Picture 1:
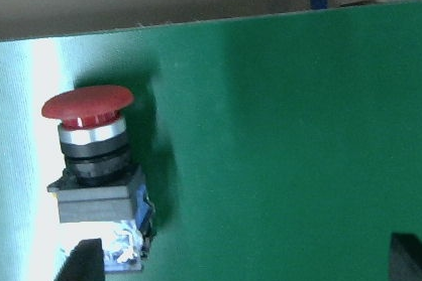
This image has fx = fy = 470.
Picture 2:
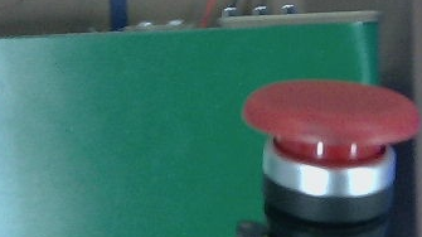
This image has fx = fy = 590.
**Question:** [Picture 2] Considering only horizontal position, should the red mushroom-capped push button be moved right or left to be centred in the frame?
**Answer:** left

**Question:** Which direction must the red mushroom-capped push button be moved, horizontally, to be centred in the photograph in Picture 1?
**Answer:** right

